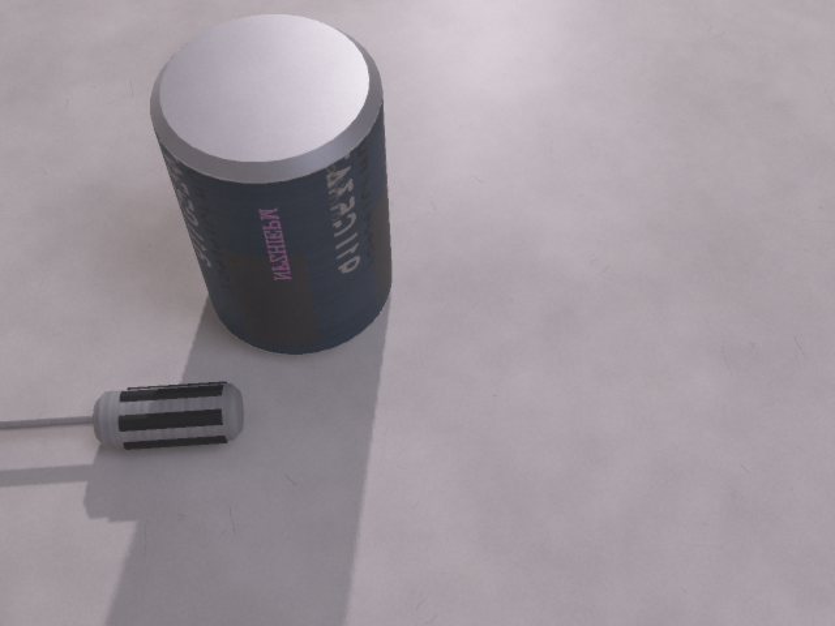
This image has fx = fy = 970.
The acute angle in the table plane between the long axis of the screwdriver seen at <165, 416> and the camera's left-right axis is 4 deg.
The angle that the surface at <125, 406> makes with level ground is 7 deg.
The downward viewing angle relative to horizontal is 57 deg.
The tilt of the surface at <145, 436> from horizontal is 67 deg.
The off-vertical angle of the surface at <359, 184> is 0 deg.
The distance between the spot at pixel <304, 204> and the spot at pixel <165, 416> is 0.097 metres.
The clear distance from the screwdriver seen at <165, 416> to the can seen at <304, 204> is 0.021 metres.
